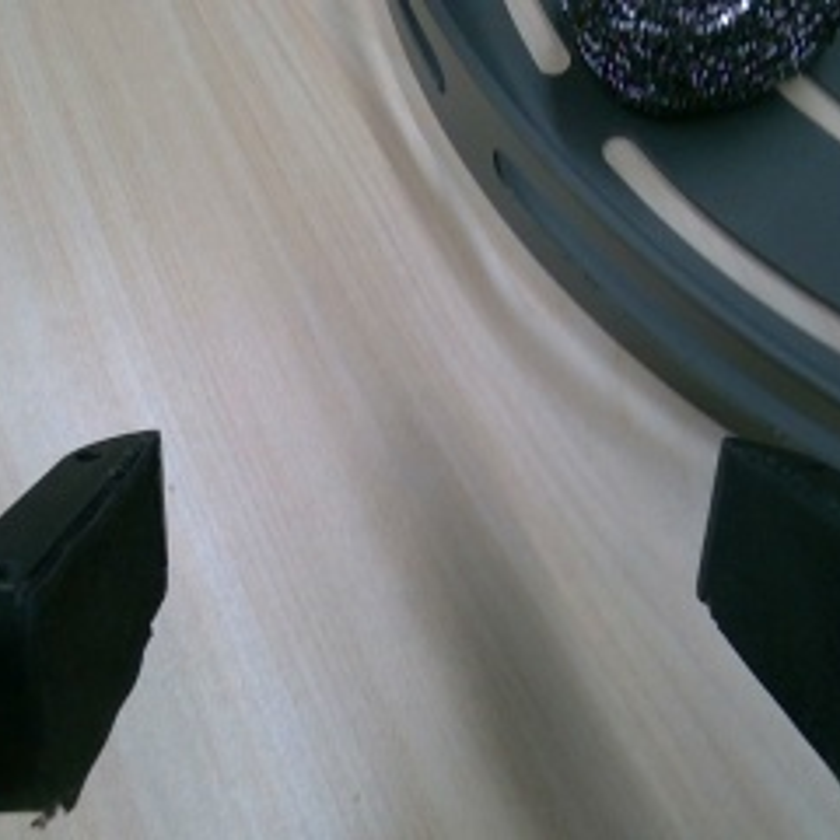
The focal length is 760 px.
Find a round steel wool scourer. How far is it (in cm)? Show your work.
Position in the image: (687, 57)
Edges: (582, 57), (813, 57)
Span in pixels = 813 - 582 = 231 px
True span ~ 4.6 cm
Distance from the camera = focal length * true span / span in pixels = 760 * 4.6 / 231 = 15.1 cm
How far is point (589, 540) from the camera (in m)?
0.158
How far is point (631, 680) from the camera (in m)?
0.152
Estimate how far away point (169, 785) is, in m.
0.162
